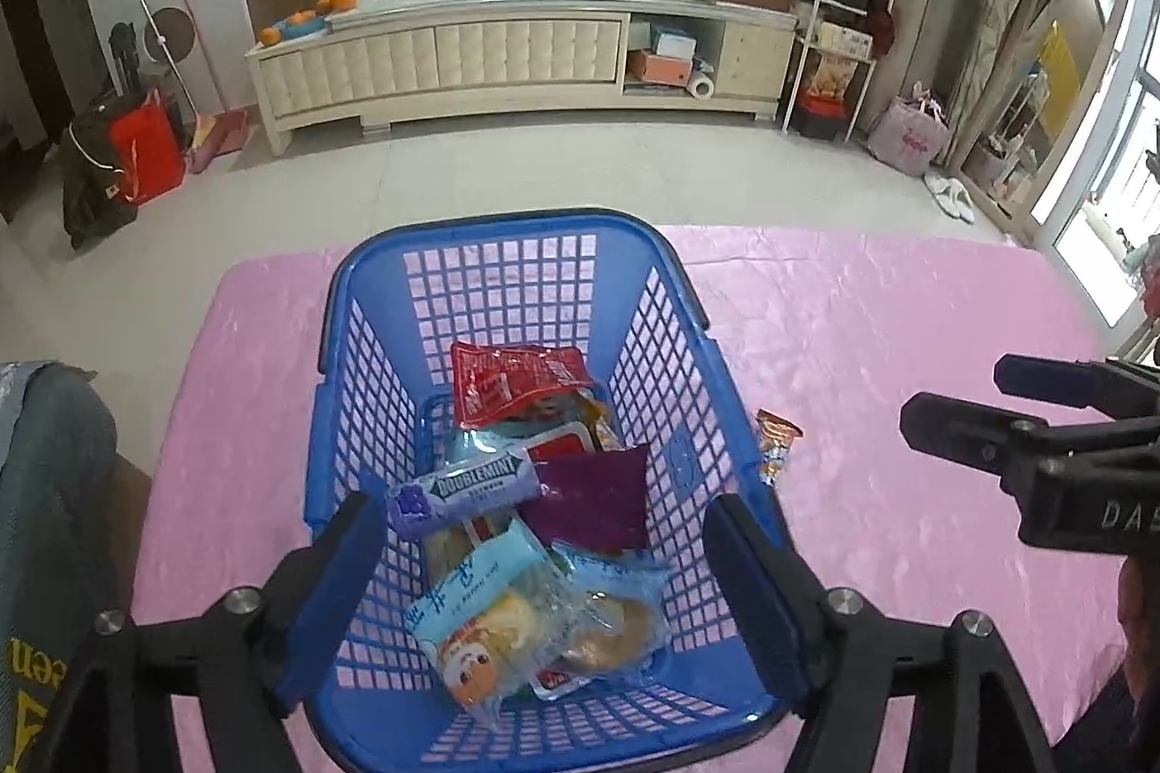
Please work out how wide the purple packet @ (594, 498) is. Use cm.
Approximately 5.7 cm

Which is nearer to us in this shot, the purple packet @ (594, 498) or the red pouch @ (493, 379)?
The purple packet

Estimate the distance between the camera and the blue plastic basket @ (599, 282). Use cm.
Approximately 30.0 cm

